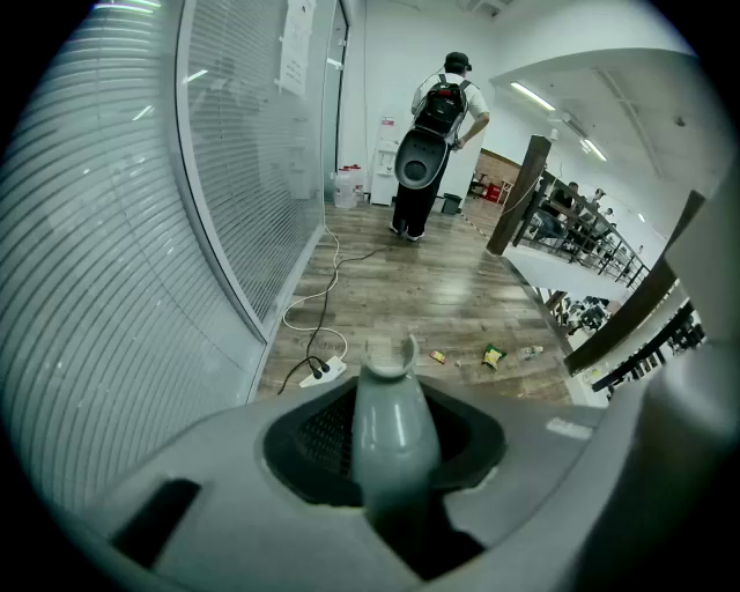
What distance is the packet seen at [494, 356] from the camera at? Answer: 85 cm
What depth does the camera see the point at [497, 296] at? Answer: 126 cm
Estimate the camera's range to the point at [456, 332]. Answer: 98 cm
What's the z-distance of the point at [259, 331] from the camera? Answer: 70 cm
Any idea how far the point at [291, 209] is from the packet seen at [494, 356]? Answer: 151 cm
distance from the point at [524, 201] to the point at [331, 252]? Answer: 201 cm
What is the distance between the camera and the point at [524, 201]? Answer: 135 cm
